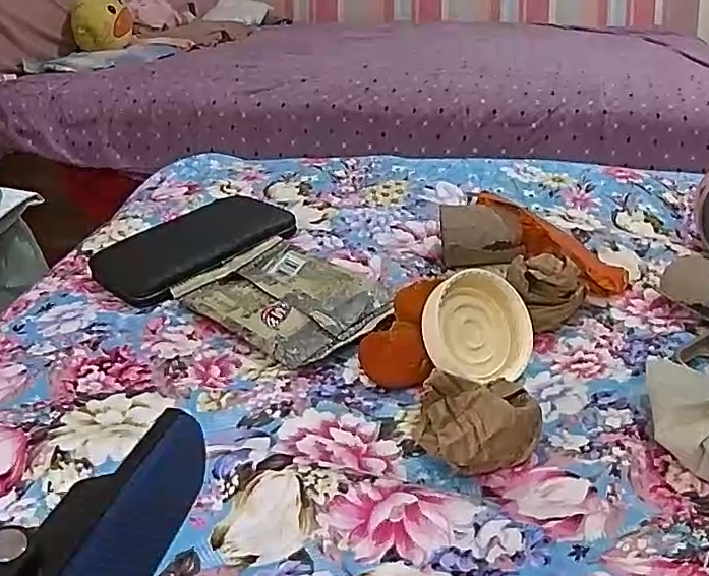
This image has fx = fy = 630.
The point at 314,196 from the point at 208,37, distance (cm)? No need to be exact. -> Roughly 182 centimetres.
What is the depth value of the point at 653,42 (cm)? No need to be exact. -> Roughly 190 centimetres.
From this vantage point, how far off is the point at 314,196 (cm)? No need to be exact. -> Roughly 54 centimetres.
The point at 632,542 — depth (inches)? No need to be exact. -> Roughly 8 inches.
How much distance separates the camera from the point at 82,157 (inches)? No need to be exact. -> Roughly 52 inches.
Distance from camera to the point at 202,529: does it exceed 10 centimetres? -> Yes.
